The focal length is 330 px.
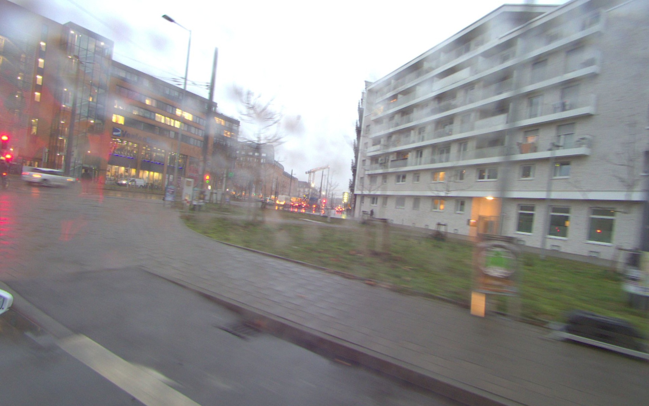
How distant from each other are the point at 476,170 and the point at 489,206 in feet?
13.8

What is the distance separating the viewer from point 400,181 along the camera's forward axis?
44840 millimetres

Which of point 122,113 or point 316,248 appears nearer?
point 316,248

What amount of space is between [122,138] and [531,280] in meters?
89.0

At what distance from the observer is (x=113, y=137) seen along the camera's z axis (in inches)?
3006

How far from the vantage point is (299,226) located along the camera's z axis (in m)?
17.1

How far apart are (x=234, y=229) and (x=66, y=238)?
5485mm

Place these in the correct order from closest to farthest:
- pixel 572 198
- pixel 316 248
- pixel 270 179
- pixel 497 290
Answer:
pixel 497 290, pixel 316 248, pixel 572 198, pixel 270 179

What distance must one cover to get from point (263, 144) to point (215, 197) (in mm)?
22901

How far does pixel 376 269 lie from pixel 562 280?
5.97 meters

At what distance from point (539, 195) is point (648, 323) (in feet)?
75.9

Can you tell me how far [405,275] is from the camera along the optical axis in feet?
24.4

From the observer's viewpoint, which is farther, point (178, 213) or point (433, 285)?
point (178, 213)

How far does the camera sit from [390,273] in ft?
24.9

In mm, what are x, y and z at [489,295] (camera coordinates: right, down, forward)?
(2599, 1270, 5312)

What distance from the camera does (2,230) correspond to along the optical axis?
24.7 feet

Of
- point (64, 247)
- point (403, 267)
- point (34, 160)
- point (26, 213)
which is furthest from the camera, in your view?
point (34, 160)

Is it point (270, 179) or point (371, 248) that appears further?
point (270, 179)

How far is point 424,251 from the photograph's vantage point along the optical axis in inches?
517

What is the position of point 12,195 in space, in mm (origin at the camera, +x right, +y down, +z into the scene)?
(-15285, -794, 16260)

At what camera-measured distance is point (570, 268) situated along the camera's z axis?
44.8ft

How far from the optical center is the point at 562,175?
2541 cm

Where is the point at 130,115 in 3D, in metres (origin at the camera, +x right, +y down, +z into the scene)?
(-46.42, -22.08, 79.39)
